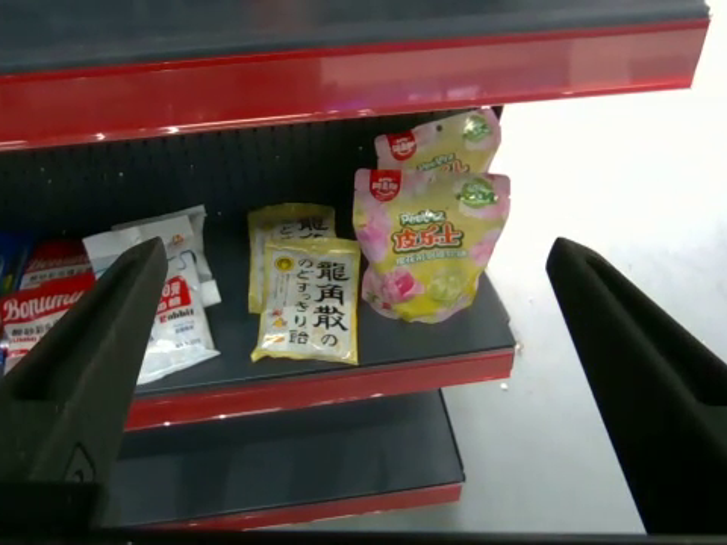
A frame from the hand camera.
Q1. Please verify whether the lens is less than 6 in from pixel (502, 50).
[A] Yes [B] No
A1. B

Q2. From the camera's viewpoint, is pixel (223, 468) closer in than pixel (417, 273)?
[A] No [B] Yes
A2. A

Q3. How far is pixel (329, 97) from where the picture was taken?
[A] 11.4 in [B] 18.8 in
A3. A

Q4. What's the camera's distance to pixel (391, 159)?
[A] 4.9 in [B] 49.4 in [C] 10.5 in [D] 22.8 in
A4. D

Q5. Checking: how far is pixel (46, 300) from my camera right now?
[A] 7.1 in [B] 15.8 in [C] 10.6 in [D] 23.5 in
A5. D

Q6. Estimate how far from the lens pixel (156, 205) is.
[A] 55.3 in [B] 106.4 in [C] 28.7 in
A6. C

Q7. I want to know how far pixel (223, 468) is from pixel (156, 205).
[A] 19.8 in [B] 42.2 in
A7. A

